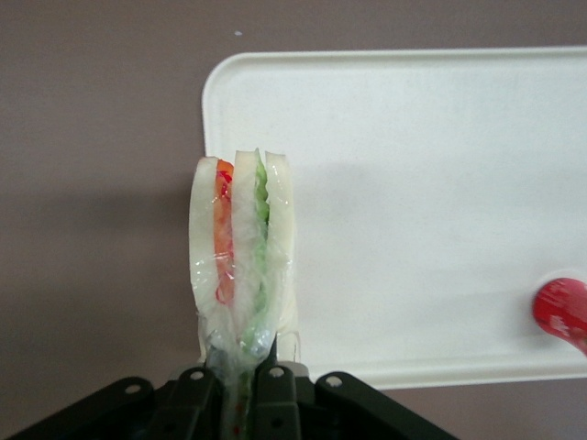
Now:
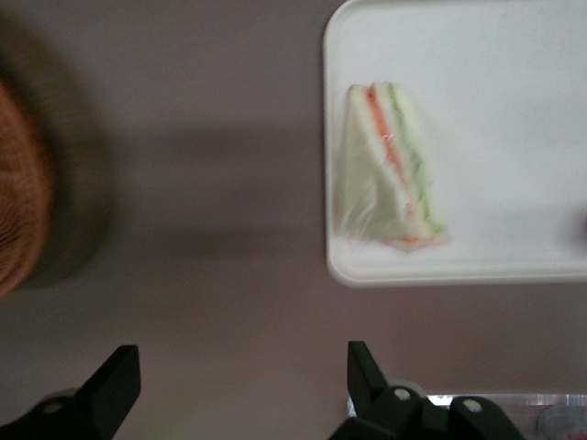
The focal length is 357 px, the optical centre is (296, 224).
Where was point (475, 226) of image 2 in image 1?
[402, 321]
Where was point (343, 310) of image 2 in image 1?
hidden
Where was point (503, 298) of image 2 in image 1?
[445, 408]
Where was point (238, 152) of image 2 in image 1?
[103, 231]
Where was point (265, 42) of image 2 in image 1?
[134, 103]
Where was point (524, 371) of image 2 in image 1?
out of view
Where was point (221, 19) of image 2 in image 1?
[79, 75]
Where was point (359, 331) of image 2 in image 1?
out of view
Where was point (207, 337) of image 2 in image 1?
out of view
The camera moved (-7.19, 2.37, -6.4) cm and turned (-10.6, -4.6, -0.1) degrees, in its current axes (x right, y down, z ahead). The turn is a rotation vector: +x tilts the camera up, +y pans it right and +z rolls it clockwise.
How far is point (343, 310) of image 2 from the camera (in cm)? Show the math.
Same point in image 1: hidden, so can't triangulate
Depth ≈ 41.0 cm
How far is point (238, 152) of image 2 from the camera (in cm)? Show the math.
Same point in image 1: (103, 231)
Lens distortion: small
With the camera's turn undone = (103, 231) rotated by (10.6, 4.6, 0.1) degrees = (136, 165)
Parallax in x = 136 - 238 = -102 px
Pixels from centre = 136 - 296 = -160 px
Depth = (focal length * move right - pixels from centre * move ahead) / parallax = (357 * (-7.19) - (-160) * (-6.4)) / (-102) = (-2566.83 - 1024) / (-102) = -3590.83 / (-102) = 35.2 cm
